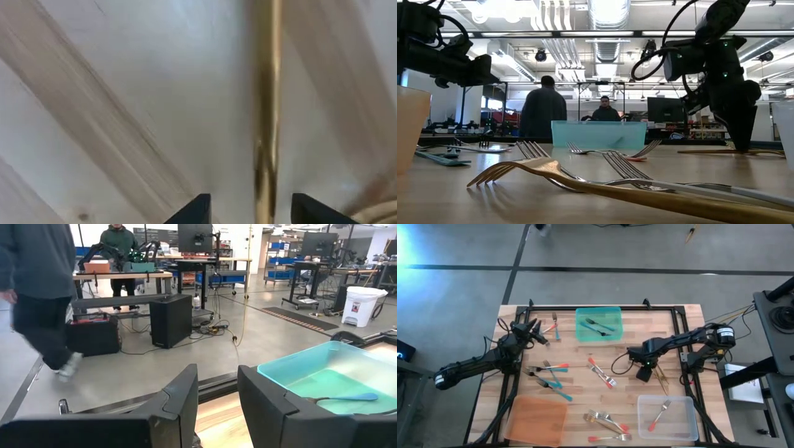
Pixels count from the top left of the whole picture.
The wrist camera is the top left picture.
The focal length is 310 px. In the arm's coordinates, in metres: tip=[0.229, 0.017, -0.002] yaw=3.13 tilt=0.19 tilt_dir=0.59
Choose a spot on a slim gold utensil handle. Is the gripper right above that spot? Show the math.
Slim gold utensil handle: pixel (266, 131)
Going straight down, the gripper lands at: (260, 204)
Offset right in the picture ~ 0.001 m
Offset up in the picture ~ 0.029 m
Picture right, in the arm's axes = (cos(yaw), sin(yaw)) = (cos(3.13), sin(3.13)) = (-1.000, 0.012)
Picture up, in the arm's axes = (-sin(yaw), cos(yaw)) = (-0.012, -1.000)
Move = offset right * picture right + offset up * picture up = 0.001 * (-1.000, 0.012) + 0.029 * (-0.012, -1.000) = (-0.001, -0.029) m
Target = tip + move = (0.229, 0.017) + (-0.001, -0.029) = (0.228, -0.012) m
Distance to move = sqrt((-0.001)**2 + (-0.029)**2) = 0.029 m
Lined up (within 0.02 m)? 0.029 >= 0.02, so no
